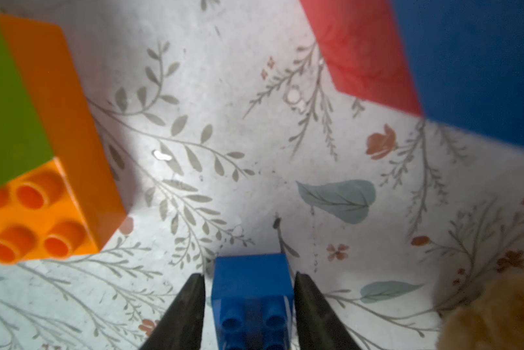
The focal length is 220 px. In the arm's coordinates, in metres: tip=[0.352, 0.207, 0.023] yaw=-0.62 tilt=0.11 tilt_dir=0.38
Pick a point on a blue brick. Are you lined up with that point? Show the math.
Blue brick: at (253, 284)
Spot straight below the gripper: (251, 288)
Gap right in the picture ≈ 0.000 m
Gap up in the picture ≈ 0.011 m
Picture right, in the arm's axes = (cos(yaw), sin(yaw)) = (cos(-0.62), sin(-0.62)) = (0.814, -0.581)
Picture up, in the arm's axes = (-sin(yaw), cos(yaw)) = (0.581, 0.814)
Move = gap right * picture right + gap up * picture up = 0.000 * (0.814, -0.581) + 0.011 * (0.581, 0.814) = (0.006, 0.009) m
Goal = tip + move = (0.352, 0.207) + (0.006, 0.009) = (0.358, 0.216) m
Distance to move = sqrt(0.006^2 + 0.009^2) = 0.011 m
Lined up (within 0.02 m)? 0.011 < 0.02, so yes
